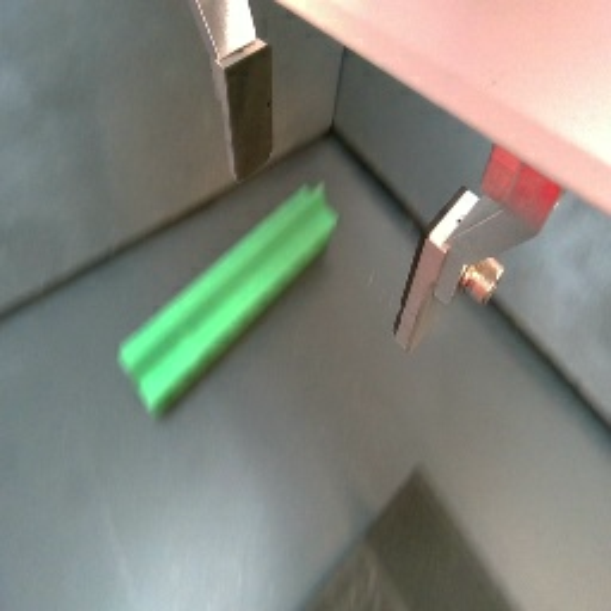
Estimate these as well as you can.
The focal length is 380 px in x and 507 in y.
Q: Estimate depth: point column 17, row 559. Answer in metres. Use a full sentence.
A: Looking through the camera, point column 17, row 559 is about 0.181m away.
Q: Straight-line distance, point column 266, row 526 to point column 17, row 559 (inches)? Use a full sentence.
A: As the crow flies, point column 266, row 526 to point column 17, row 559 is 4.8in.
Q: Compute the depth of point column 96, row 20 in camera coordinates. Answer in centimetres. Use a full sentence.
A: Relative to the camera, point column 96, row 20 sits at a depth of 23.8cm.
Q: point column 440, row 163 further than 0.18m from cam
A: yes
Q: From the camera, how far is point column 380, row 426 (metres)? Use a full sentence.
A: Point column 380, row 426 appears at a camera distance of 0.219m.
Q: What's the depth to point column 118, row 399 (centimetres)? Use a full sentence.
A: Point column 118, row 399 is at a depth of 21.9cm.
